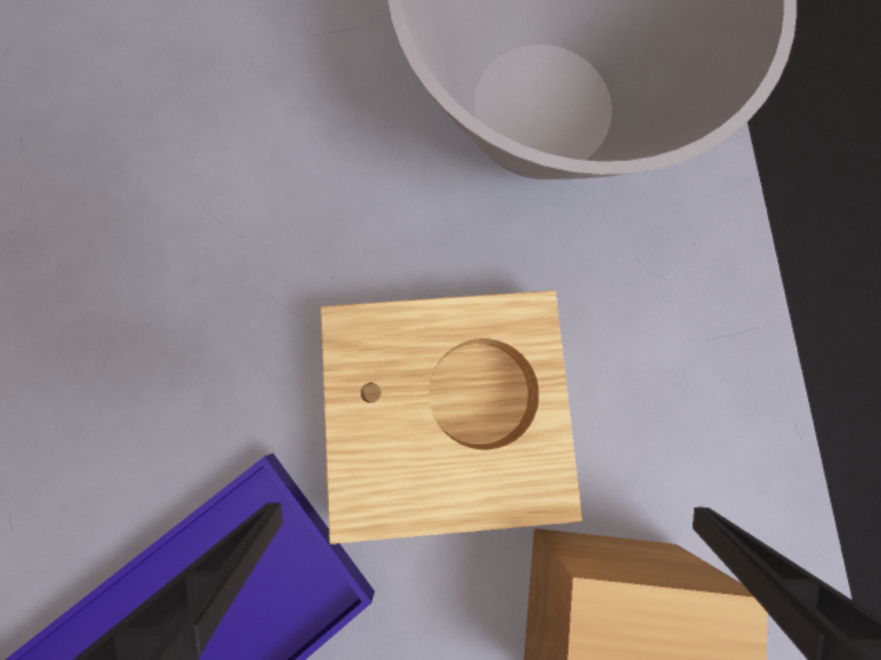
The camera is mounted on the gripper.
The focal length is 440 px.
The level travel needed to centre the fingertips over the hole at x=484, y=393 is 3.3 cm.
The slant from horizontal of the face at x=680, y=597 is 1 degree.
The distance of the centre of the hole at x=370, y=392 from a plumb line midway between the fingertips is 5.0 cm.
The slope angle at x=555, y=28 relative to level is 63 degrees.
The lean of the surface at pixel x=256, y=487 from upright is 90 degrees.
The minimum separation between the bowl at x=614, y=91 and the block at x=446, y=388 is 4.2 cm.
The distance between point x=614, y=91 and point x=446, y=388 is 16.1 cm.
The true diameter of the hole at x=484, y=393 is 4.3 cm.
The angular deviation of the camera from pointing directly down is 8 degrees.
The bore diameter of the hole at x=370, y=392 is 0.8 cm.
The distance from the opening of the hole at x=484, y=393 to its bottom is 1.9 cm.
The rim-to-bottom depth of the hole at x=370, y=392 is 1.1 cm.
